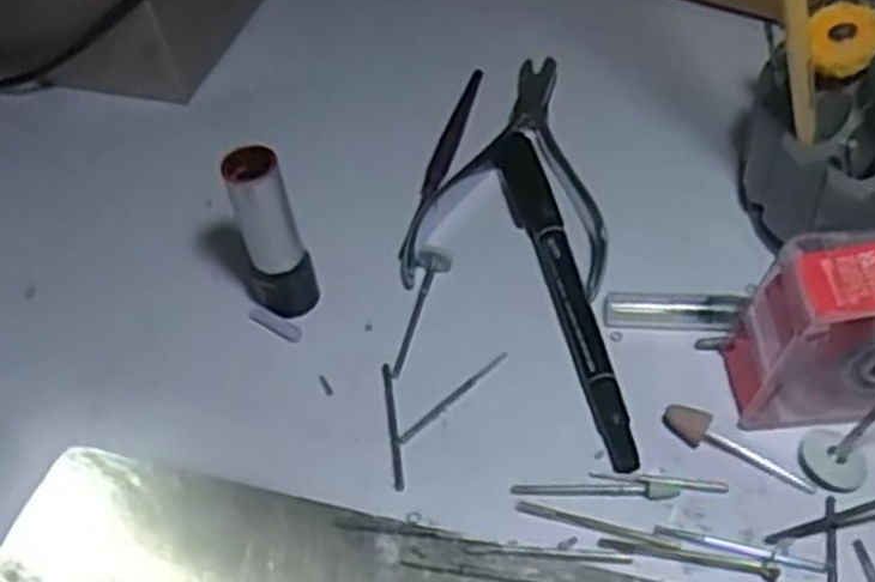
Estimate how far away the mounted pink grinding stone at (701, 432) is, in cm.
27.1
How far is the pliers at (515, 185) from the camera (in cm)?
34.9
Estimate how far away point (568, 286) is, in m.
0.307
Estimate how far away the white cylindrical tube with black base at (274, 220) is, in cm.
29.2
